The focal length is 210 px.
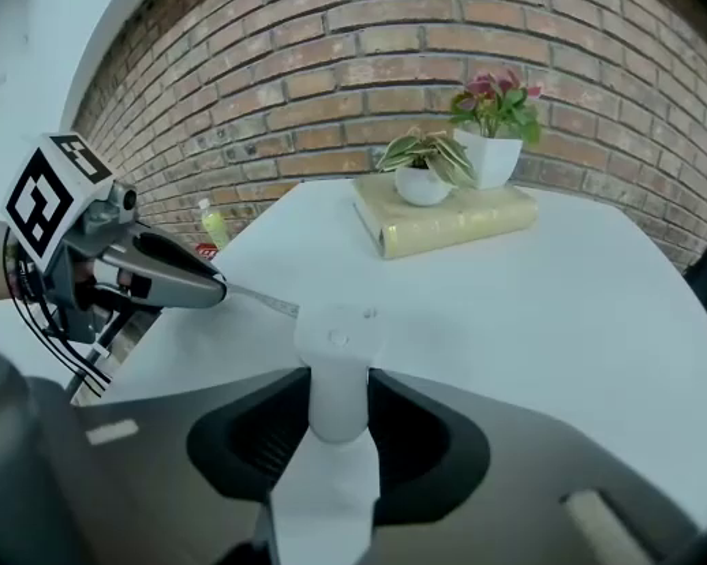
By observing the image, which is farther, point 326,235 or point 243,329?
point 326,235

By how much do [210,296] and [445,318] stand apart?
194mm

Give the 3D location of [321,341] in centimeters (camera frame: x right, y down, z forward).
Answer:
(-1.9, 3.5, 11.9)

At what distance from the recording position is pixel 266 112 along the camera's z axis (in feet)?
1.188

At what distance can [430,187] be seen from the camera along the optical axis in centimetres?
18.2

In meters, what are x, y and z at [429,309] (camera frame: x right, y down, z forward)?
(0.065, 0.023, 0.172)

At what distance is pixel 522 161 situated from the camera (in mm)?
313

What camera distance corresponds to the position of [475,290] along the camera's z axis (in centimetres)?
17.9

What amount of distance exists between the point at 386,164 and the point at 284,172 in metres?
0.404

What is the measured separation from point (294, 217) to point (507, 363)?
33.5 centimetres

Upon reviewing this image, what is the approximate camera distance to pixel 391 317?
6.72 inches

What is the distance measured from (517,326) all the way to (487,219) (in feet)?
0.409

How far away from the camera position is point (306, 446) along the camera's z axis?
10.9 centimetres

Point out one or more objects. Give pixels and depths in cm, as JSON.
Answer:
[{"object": "white tape measure case", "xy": [339, 363], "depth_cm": 11.2}, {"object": "thin pale tape", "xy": [262, 300], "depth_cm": 20.0}]

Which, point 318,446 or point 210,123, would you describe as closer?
point 318,446

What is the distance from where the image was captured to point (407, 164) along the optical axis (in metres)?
0.177

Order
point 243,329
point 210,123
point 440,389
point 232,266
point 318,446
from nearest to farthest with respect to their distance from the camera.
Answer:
point 440,389, point 318,446, point 243,329, point 232,266, point 210,123

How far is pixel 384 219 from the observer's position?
20.1 cm
